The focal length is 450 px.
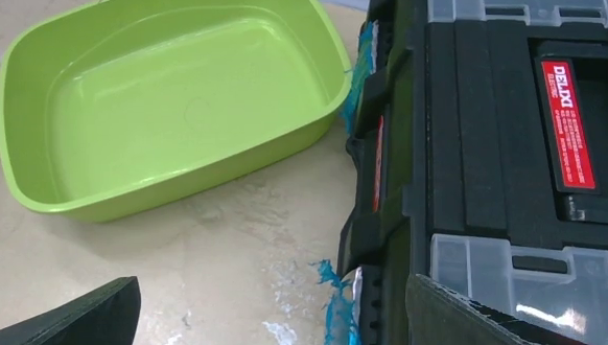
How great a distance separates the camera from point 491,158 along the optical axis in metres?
0.244

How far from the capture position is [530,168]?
241 mm

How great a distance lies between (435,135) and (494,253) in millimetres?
72

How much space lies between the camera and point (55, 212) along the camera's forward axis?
1.273 feet

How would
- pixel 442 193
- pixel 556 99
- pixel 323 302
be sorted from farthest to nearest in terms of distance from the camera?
pixel 323 302, pixel 556 99, pixel 442 193

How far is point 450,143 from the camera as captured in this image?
9.96 inches

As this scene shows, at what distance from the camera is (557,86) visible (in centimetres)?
27.1

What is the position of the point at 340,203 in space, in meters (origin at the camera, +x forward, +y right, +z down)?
(0.468, 0.036, 0.031)

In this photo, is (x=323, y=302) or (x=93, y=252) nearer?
(x=323, y=302)

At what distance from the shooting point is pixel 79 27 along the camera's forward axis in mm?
538

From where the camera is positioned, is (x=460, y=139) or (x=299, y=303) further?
(x=299, y=303)

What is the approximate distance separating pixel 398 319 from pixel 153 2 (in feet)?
1.621

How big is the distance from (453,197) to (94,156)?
0.419 m

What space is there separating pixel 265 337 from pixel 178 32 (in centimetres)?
40.4

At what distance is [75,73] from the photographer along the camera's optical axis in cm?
56.5

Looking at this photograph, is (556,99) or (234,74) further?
(234,74)

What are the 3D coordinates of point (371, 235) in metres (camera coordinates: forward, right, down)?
(0.276, 0.040, 0.038)

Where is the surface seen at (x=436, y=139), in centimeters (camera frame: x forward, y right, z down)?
(25.5, 7.2, -1.8)

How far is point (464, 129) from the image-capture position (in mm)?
255

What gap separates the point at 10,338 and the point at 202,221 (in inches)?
15.16

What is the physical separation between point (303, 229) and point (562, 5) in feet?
0.924

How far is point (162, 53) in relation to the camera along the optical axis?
58.6 cm

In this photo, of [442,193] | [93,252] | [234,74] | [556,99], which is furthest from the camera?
[234,74]
